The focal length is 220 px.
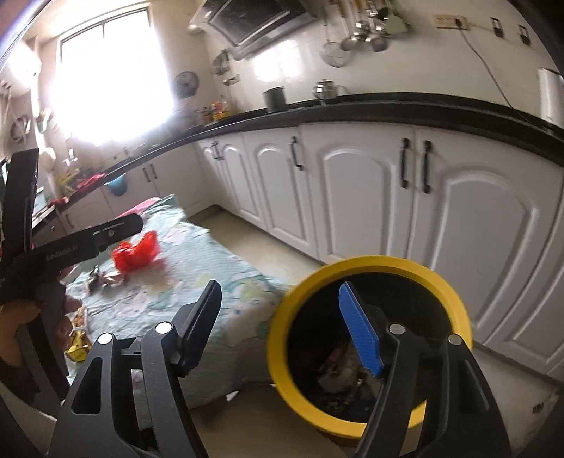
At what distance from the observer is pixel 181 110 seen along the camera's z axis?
5.857 feet

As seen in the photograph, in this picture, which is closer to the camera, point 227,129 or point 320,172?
point 320,172

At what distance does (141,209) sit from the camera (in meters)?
0.692

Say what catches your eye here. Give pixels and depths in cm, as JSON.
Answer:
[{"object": "yellow-rimmed bin", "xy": [444, 282], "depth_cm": 24.4}]

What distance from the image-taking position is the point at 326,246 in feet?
2.866

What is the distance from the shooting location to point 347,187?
25.13 inches

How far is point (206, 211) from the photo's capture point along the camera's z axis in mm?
1827

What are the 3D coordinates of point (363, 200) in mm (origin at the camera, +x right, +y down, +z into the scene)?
(249, -93, 613)

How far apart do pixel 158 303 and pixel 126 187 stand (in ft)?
4.853

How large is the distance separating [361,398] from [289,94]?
5.287ft

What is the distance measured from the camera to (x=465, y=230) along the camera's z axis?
0.375 metres

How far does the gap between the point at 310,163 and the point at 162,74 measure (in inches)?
82.11

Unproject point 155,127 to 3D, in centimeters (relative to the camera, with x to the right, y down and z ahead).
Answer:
(-124.0, -103.5, 170.6)

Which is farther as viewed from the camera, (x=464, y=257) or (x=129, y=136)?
(x=129, y=136)

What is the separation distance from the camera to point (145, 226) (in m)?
0.523

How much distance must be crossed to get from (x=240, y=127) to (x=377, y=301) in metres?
0.905

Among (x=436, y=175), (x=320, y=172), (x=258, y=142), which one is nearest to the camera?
(x=436, y=175)

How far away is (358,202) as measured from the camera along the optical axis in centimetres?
63.5
